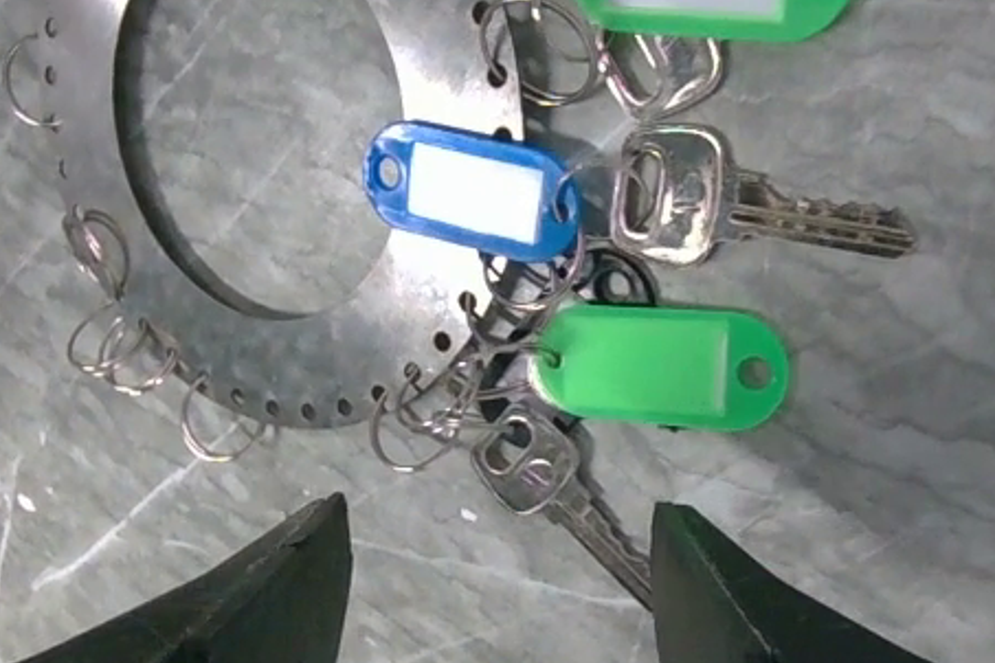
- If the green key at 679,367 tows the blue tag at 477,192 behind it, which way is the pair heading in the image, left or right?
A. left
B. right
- B.
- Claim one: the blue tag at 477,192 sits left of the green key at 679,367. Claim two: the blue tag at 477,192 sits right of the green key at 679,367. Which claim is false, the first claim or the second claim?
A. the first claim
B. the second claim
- B.
